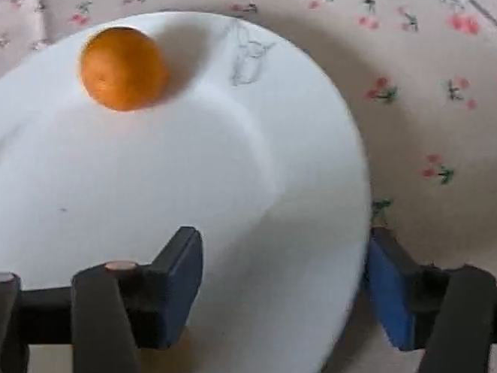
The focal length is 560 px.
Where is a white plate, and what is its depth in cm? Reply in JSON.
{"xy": [45, 186], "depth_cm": 21.5}
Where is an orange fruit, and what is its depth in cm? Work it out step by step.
Location: (125, 74)
Edges: (102, 30), (141, 108)
Size in the image = sqrt((141 - 102)**2 + (108 - 30)**2) = 87 px
Actual size ~ 3.5 cm
Distance from the camera = focal length * actual size / size in the image = 560 * 3.5 / 87 = 22.5 cm
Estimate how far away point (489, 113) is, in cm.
17.0
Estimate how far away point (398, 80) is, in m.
0.21
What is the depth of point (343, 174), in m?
0.17
